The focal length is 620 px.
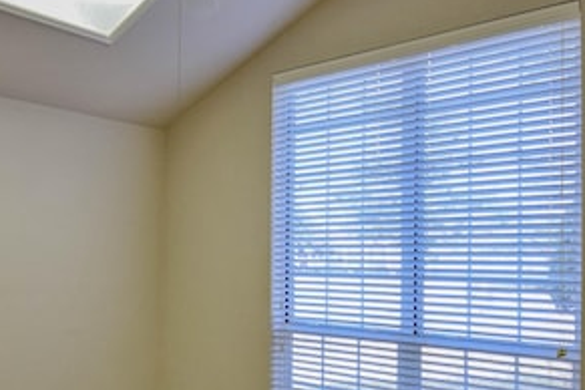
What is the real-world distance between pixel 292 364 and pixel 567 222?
172 cm

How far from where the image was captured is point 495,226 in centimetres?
304

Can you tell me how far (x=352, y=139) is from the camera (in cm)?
359

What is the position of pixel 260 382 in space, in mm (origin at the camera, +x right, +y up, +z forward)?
(-212, -1203, 3849)

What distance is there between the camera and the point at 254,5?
355 centimetres

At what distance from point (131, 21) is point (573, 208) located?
2.36 m

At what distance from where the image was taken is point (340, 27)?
3723 mm

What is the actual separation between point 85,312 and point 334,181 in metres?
1.83

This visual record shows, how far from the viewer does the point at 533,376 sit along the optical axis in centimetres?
288

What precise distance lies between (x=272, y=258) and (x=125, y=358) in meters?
1.31

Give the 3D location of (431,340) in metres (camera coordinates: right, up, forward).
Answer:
(0.69, -0.75, 3.19)

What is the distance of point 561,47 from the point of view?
118 inches

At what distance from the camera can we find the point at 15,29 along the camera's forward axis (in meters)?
3.10

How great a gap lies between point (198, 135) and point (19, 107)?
1217 mm

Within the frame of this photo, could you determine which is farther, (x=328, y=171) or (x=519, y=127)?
(x=328, y=171)

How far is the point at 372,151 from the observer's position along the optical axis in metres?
3.51

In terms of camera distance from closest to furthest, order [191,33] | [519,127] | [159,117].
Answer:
[519,127]
[191,33]
[159,117]

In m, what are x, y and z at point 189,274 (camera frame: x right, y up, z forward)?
(-0.74, -0.57, 4.29)

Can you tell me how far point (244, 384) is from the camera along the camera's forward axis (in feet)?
12.9

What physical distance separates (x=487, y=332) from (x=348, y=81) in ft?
5.13

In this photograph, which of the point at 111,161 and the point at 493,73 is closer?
the point at 493,73

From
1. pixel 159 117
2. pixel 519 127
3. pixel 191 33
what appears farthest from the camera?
pixel 159 117

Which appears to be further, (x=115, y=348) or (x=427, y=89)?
(x=115, y=348)
